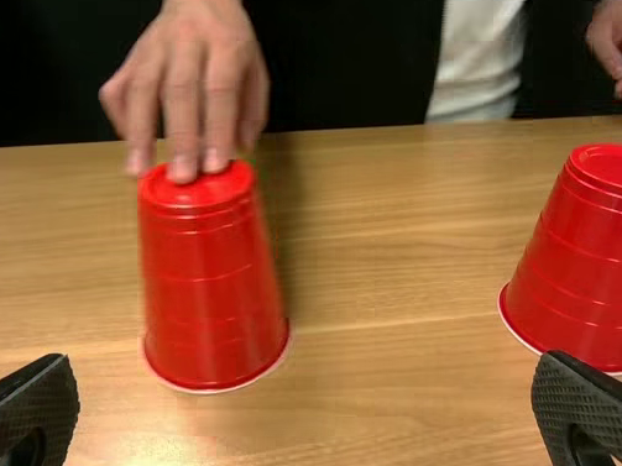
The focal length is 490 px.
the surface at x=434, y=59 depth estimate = 62 centimeters
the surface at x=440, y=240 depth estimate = 41 centimeters
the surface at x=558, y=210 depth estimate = 28 centimeters
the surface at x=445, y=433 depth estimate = 26 centimeters
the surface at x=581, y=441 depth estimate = 7 centimeters
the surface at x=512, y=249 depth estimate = 40 centimeters
